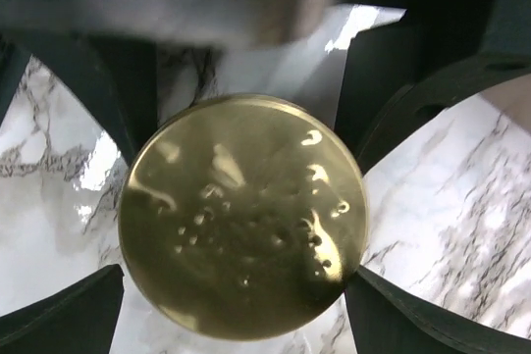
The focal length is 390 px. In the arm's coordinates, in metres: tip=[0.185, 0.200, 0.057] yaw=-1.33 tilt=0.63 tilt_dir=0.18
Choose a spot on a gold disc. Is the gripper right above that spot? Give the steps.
Gold disc: pixel (242, 214)
Where the gripper would land: (231, 274)
Gap right in the image ≈ 0.004 m
Gap up in the image ≈ 0.028 m
Image right, in the arm's axes = (cos(yaw), sin(yaw)) = (cos(-1.33), sin(-1.33)) = (0.238, -0.971)
Image up, in the arm's axes = (-sin(yaw), cos(yaw)) = (0.971, 0.238)
Move = gap right * image right + gap up * image up = 0.004 * (0.238, -0.971) + 0.028 * (0.971, 0.238) = (0.028, 0.003) m
New position = tip + move = (0.185, 0.200) + (0.028, 0.003) = (0.213, 0.203) m
Distance to move = sqrt(0.028^2 + 0.003^2) = 0.028 m
Lined up (within 0.02 m)? 0.028 >= 0.02, so no
